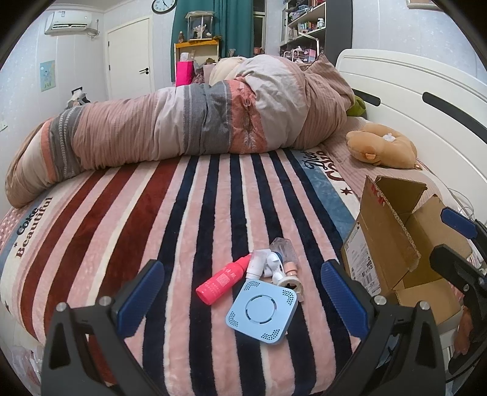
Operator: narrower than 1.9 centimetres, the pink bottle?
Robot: no
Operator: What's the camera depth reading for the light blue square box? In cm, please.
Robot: Along the camera's viewing axis, the light blue square box is 21.5 centimetres out.
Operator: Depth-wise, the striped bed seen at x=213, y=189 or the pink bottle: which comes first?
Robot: From the camera's viewpoint, the closer of the striped bed and the pink bottle is the pink bottle.
